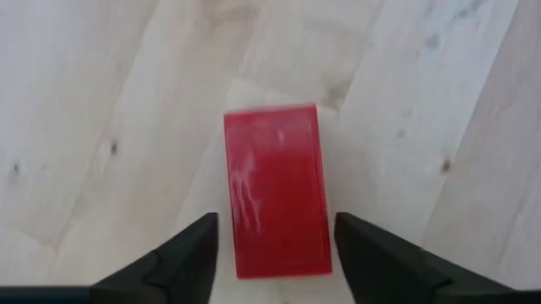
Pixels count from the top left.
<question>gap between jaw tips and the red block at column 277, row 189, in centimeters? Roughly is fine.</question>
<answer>2 centimeters.</answer>
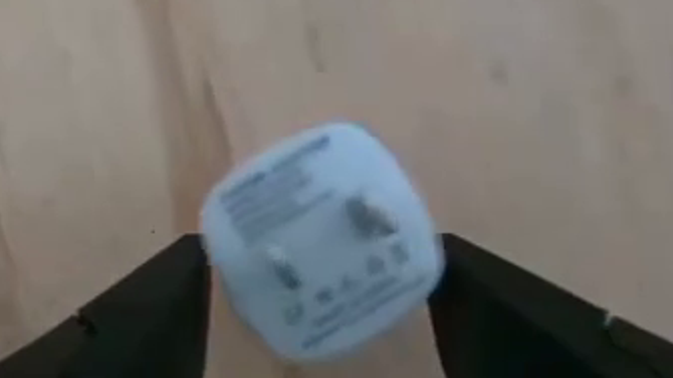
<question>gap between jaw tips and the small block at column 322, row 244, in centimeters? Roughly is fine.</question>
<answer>2 centimeters.</answer>
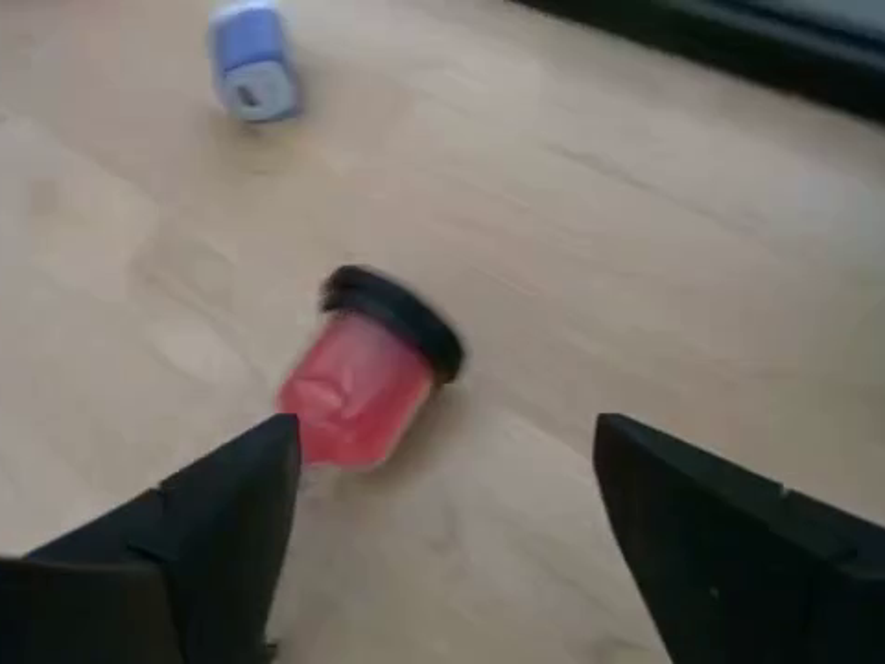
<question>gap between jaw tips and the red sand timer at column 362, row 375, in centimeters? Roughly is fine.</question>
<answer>4 centimeters.</answer>
